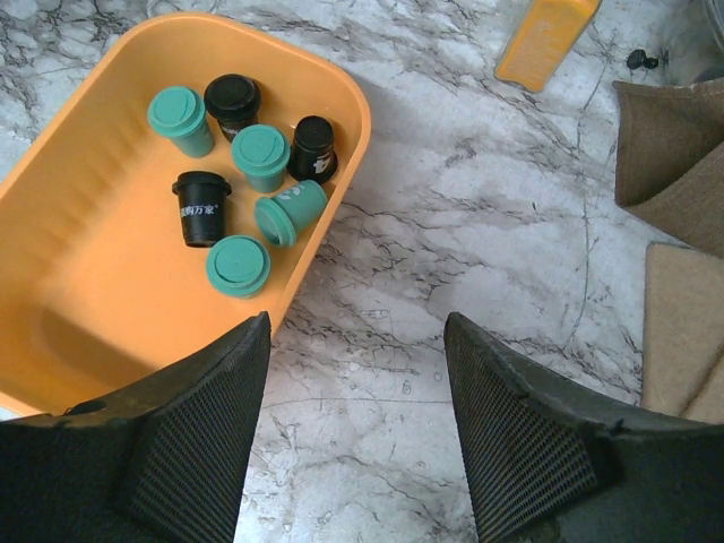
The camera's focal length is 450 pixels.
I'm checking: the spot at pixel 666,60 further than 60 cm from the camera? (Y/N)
N
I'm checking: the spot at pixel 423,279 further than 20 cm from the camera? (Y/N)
Y
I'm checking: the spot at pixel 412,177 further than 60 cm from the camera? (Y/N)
N
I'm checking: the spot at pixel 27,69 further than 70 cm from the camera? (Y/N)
N
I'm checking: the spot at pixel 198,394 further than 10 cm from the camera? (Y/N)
N
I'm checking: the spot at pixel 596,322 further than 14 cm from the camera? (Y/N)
Y
